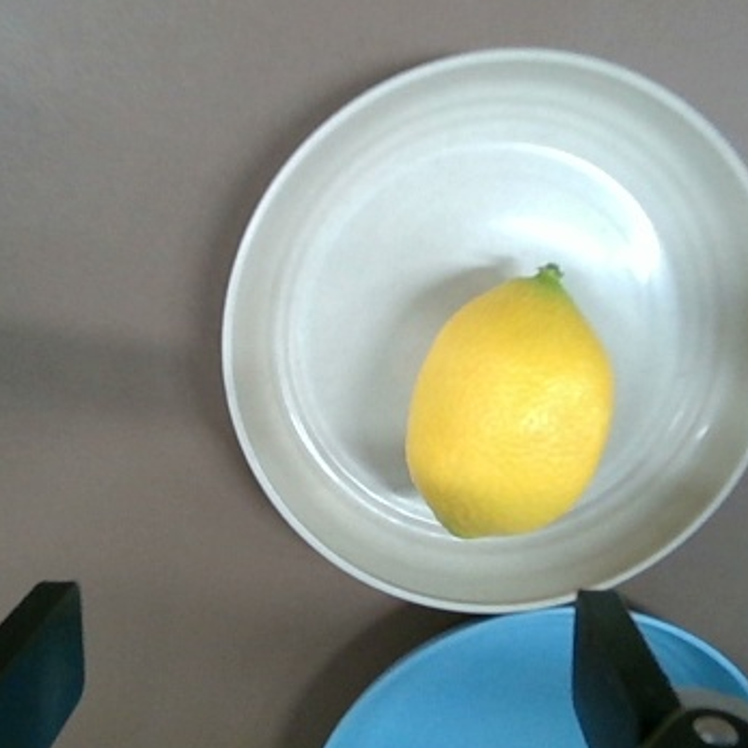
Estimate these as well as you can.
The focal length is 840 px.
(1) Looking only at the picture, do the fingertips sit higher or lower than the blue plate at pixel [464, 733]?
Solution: The fingertips are higher in the picture.
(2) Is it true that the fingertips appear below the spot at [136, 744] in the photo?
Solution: No.
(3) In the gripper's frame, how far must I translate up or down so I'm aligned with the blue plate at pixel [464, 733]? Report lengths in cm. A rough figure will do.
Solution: Shift 12cm down.
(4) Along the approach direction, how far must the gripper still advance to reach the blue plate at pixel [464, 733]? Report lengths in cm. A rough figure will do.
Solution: The blue plate at pixel [464, 733]: 16cm.
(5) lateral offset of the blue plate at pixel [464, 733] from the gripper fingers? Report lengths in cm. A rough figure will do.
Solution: Probably 4cm to the right.
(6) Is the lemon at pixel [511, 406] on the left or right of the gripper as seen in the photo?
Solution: Confirmed: right.
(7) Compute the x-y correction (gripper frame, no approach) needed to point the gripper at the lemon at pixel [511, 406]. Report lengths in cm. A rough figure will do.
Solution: Go 5cm to the right and 3cm up.
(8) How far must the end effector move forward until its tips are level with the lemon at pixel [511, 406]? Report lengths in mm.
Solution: 88mm from the fingertips.
